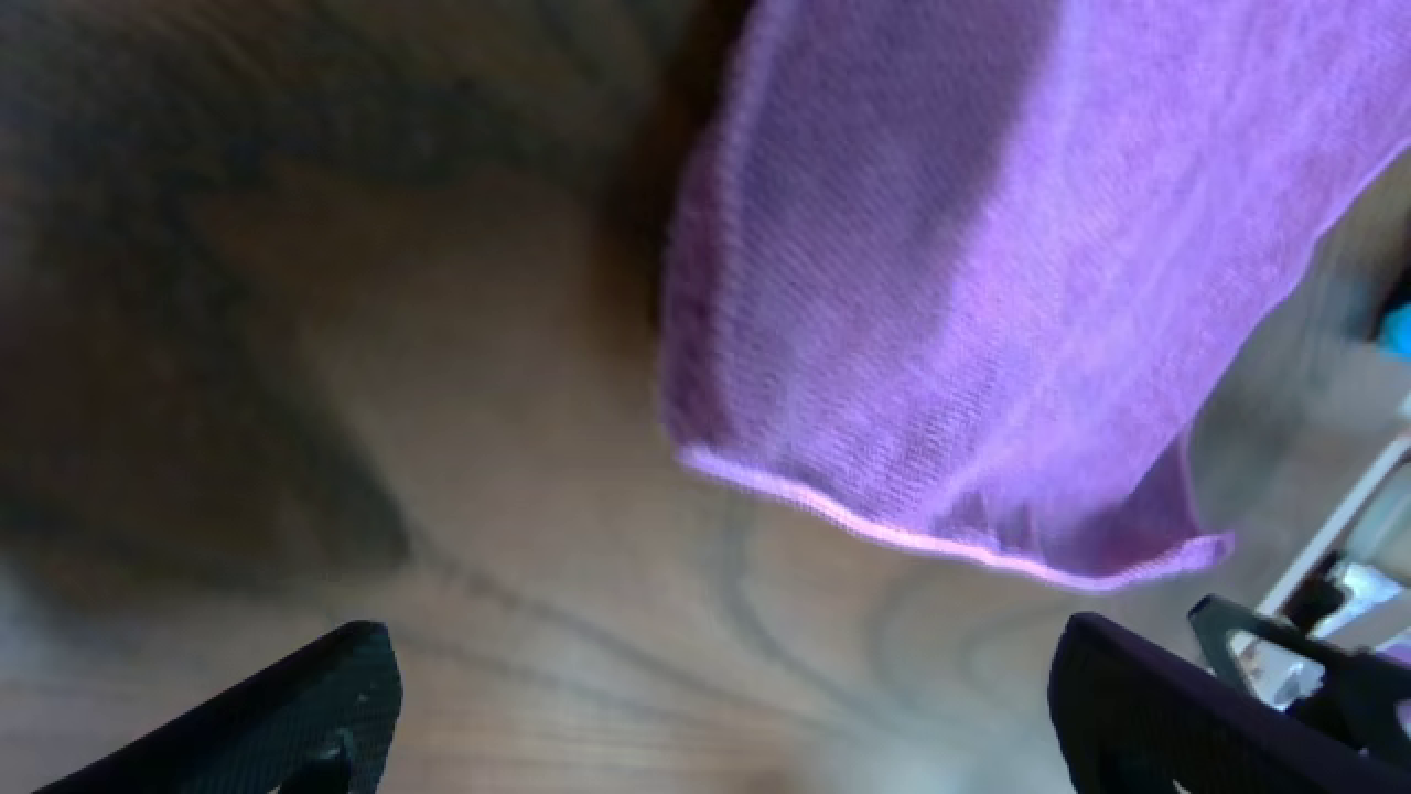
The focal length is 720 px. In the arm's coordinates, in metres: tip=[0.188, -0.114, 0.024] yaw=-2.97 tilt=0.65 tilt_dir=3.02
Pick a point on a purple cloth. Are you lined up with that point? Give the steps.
Purple cloth: at (1017, 190)
Spot straight below the gripper: (565, 482)
Offset right in the image ≈ 0.100 m
Offset up in the image ≈ 0.032 m
Image right, in the arm's axes = (cos(yaw), sin(yaw)) = (cos(-2.97), sin(-2.97)) = (-0.985, -0.171)
Image up, in the arm's axes = (-sin(yaw), cos(yaw)) = (0.171, -0.985)
Move = offset right × image right + offset up × image up = 0.100 × (-0.985, -0.171) + 0.032 × (0.171, -0.985) = (-0.093, -0.049) m
New position = tip + move = (0.188, -0.114) + (-0.093, -0.049) = (0.095, -0.163) m
Length of the move = √((-0.093)² + (-0.049)²) = 0.105 m
Lined up (within 0.02 m)? 0.105 ≥ 0.02, so no
